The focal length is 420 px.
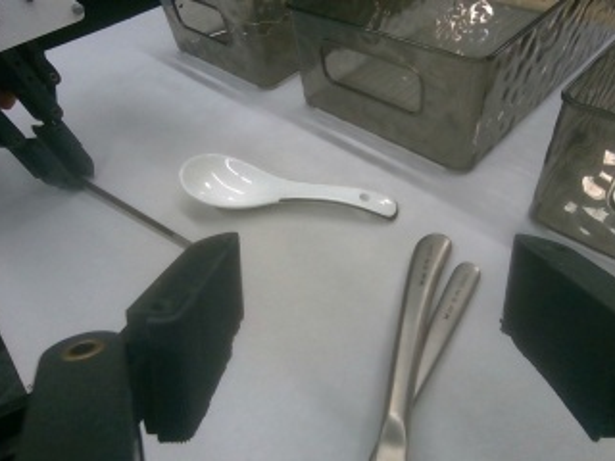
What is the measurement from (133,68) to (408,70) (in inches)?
11.95

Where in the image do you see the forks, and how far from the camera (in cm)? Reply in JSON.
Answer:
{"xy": [429, 283], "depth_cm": 20.6}

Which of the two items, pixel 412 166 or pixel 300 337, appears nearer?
pixel 300 337

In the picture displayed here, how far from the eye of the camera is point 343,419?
6.83 inches

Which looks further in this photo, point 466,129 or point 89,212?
point 89,212

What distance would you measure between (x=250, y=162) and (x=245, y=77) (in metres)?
0.115

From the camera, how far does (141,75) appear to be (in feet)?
1.347

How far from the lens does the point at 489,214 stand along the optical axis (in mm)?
235

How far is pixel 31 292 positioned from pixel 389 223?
20.8 centimetres

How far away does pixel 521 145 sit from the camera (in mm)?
269

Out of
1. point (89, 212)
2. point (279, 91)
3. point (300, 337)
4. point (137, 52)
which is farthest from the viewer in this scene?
point (137, 52)

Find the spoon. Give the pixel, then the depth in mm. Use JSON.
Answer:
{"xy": [246, 189], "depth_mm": 272}

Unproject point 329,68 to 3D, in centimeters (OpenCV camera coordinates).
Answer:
(1.6, -11.3, 28.9)

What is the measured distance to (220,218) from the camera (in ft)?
0.870

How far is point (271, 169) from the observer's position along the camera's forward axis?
290mm

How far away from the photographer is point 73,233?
276 mm

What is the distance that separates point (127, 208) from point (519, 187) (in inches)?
9.84

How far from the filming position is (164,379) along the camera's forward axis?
0.066 m

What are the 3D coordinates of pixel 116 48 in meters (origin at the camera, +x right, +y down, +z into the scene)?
(-0.204, -0.195, 0.460)
